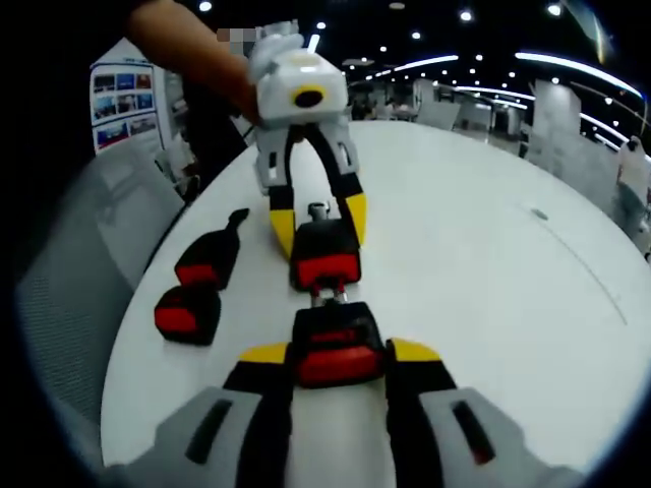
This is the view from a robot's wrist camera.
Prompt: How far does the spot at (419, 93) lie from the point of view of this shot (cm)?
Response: Roughly 431.3 cm from the viewpoint.

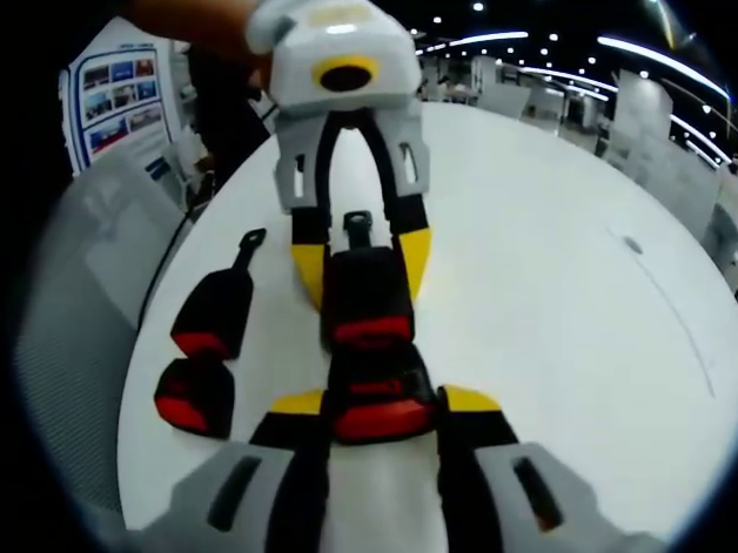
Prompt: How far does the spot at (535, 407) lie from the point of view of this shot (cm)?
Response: Roughly 10.4 cm from the viewpoint.

